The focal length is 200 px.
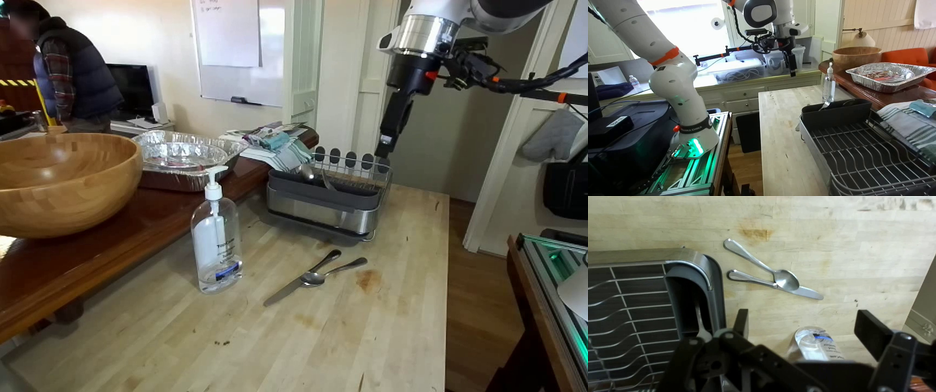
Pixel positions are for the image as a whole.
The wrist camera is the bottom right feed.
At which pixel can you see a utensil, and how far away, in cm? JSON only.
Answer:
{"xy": [699, 319], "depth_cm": 33.0}

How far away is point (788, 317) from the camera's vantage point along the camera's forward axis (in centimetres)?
52.9

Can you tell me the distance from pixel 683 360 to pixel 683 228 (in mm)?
348

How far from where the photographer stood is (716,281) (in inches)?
15.32

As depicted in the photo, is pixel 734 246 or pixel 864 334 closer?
pixel 864 334

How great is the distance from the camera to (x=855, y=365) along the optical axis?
0.093 metres

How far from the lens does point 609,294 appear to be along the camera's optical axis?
0.379 m

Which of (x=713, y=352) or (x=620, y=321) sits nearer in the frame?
(x=713, y=352)

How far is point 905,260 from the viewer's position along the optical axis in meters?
0.502

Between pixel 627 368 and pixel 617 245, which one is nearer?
pixel 617 245

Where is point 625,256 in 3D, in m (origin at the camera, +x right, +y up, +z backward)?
(-0.229, 0.063, -0.331)

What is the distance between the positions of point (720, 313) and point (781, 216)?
0.774ft

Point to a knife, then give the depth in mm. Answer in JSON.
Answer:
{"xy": [742, 276], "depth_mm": 448}

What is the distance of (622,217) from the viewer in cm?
35.6

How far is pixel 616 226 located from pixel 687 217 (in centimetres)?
12.6

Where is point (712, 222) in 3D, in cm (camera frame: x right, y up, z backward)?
(-9.9, 13.9, -38.6)

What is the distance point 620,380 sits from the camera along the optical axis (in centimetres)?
45.6

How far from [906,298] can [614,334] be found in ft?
2.403

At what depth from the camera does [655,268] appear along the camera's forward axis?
36.8 cm
